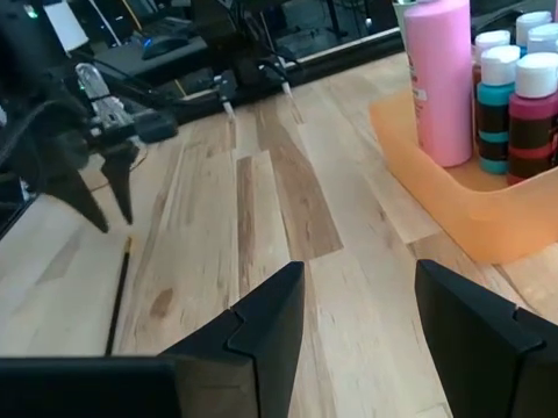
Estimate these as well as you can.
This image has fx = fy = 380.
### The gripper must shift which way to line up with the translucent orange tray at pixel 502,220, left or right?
Right, no doubt.

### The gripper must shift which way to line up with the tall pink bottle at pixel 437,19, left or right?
Right, no doubt.

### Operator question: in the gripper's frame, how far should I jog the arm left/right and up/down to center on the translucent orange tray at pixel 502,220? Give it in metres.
Shift 0.090 metres right and 0.027 metres down.

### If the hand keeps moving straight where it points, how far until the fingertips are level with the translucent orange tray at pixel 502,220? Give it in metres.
0.107 metres more.

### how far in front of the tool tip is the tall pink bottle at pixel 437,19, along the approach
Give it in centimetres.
Approximately 21.1 centimetres.

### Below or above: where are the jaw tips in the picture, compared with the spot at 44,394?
In the picture, the jaw tips are above the spot at 44,394.

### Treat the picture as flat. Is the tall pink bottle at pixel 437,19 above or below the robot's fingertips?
The tall pink bottle at pixel 437,19 appears above the robot's fingertips in the picture.

